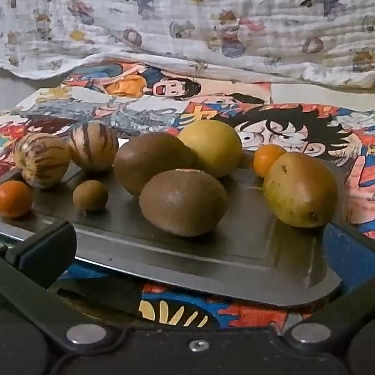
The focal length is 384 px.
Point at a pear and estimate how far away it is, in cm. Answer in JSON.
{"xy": [301, 196], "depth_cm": 25.3}
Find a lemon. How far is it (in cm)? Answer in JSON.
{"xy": [212, 147], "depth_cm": 34.3}
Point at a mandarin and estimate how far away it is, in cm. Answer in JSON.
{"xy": [12, 199], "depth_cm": 28.6}
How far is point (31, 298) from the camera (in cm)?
6.4
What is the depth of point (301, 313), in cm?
19.7
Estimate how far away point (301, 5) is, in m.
0.56
